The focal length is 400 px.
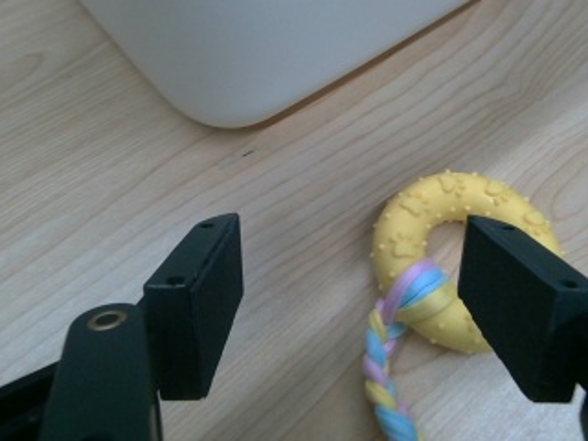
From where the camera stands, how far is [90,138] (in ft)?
0.602

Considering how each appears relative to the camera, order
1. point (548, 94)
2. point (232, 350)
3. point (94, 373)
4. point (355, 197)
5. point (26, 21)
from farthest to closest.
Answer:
point (26, 21) → point (548, 94) → point (355, 197) → point (232, 350) → point (94, 373)

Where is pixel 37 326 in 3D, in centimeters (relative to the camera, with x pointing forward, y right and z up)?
(14.8, -9.2, -3.8)

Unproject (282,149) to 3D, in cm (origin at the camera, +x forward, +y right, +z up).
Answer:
(18.1, -0.5, 3.2)

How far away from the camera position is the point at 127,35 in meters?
0.160

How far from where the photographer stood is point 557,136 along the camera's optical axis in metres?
0.184

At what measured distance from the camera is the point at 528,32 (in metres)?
0.216

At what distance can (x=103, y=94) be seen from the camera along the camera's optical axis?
19.5 cm

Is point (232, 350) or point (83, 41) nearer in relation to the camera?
point (232, 350)

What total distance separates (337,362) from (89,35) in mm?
204

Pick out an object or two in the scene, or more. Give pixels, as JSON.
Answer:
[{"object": "pastel braided rope", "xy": [384, 368]}]

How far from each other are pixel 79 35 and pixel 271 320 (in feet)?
0.592

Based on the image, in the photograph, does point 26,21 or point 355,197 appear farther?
point 26,21

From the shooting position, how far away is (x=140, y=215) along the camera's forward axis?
0.546 ft

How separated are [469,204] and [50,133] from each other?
0.183 m

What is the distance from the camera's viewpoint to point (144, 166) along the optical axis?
17.7 centimetres

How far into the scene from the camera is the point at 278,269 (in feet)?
0.513

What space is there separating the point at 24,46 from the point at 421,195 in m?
0.210
